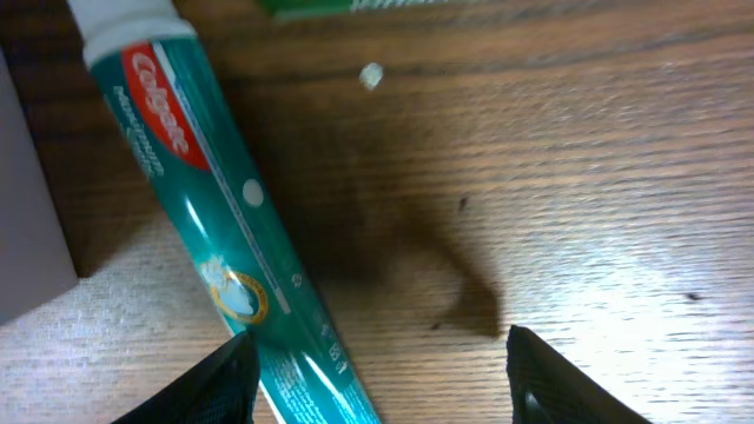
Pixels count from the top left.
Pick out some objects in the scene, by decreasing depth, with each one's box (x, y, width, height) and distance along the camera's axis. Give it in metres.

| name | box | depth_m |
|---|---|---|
| white box | [0, 51, 78, 273] | 0.099 |
| green toothpaste tube | [68, 0, 311, 424] | 0.074 |

